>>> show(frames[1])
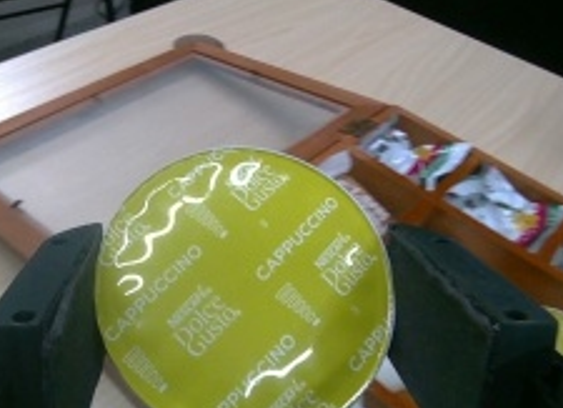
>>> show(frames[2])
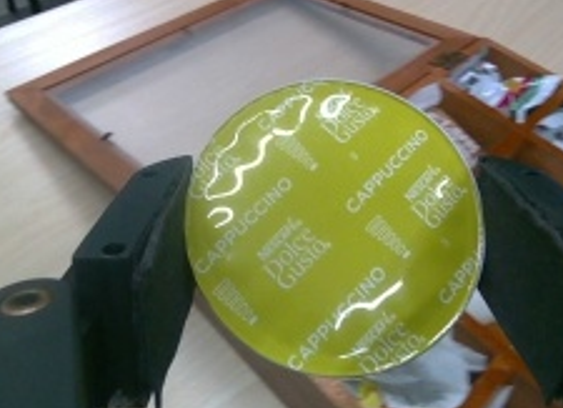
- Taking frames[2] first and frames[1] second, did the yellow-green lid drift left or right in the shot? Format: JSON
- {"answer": "left"}
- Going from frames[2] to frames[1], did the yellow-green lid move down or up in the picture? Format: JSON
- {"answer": "down"}
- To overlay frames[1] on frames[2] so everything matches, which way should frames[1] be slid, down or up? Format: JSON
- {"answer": "up"}
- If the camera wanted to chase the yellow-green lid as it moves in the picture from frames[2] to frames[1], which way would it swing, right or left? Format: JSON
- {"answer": "left"}
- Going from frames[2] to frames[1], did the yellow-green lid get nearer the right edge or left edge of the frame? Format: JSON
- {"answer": "left edge"}
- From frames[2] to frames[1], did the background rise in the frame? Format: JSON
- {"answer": "no"}
